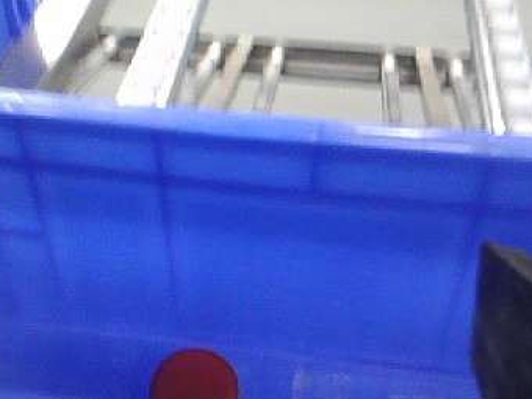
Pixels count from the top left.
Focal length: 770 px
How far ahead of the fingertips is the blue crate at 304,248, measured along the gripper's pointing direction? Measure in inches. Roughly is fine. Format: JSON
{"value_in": 9}
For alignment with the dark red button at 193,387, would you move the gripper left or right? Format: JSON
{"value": "left"}
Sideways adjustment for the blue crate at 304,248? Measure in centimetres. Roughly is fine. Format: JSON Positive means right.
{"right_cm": 4}
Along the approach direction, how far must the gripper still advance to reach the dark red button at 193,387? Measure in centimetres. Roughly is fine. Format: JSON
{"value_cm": 17}
